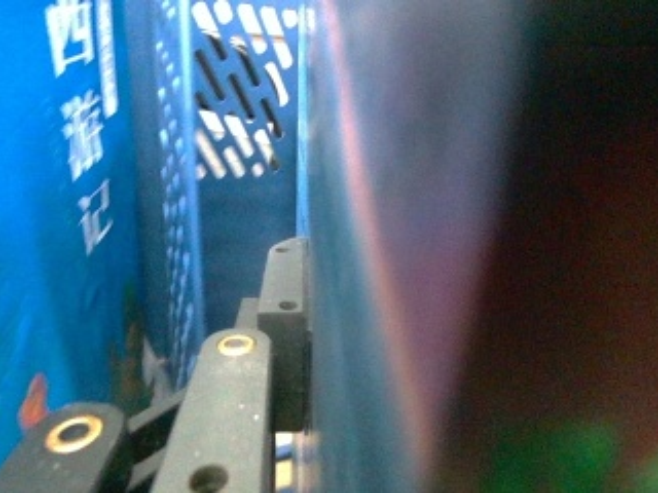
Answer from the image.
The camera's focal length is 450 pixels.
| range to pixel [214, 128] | 0.226 metres |
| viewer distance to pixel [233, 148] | 0.236 metres |
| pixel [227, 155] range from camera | 0.236 metres |
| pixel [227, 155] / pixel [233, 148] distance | 0.005 metres |
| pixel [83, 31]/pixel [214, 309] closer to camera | Pixel [83, 31] |
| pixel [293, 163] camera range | 0.252 metres |
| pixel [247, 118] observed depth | 0.230 metres |
